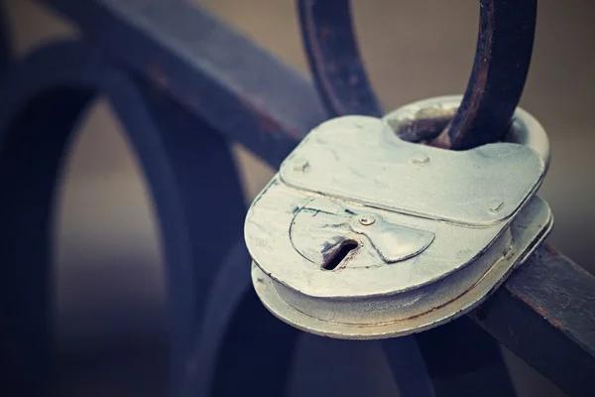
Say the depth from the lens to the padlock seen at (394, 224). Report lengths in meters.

0.281 meters

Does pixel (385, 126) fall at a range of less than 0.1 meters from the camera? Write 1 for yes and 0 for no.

0

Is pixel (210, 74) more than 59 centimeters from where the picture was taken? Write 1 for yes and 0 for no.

0

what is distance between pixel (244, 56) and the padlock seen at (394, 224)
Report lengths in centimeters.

13.6 centimeters

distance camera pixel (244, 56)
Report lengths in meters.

0.398 meters

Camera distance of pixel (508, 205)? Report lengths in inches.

10.9 inches

